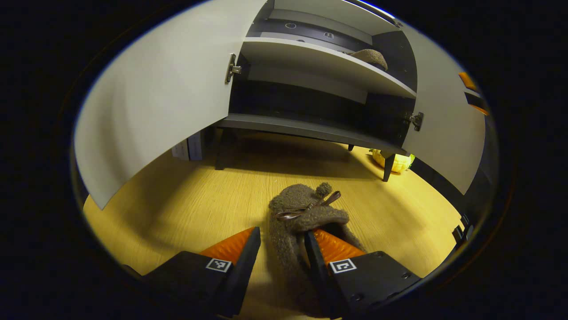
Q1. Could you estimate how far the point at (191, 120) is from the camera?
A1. Approximately 121mm

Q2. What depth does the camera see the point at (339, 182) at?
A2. Approximately 322mm

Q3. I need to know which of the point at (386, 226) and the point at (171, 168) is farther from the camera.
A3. The point at (171, 168)

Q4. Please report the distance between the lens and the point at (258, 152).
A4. Approximately 392mm

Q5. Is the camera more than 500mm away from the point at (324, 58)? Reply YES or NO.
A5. NO

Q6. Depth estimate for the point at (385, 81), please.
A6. Approximately 227mm

